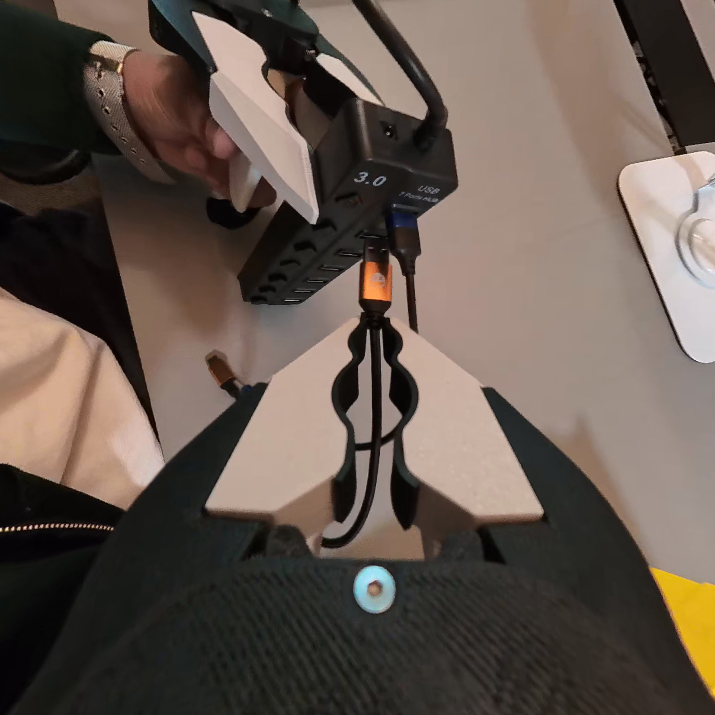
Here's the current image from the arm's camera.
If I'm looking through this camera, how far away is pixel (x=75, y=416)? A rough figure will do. The camera is 10 inches from pixel (x=75, y=416).
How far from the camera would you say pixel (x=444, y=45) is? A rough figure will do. Roughly 13 inches.
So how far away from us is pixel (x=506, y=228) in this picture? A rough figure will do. Maybe 13 inches.
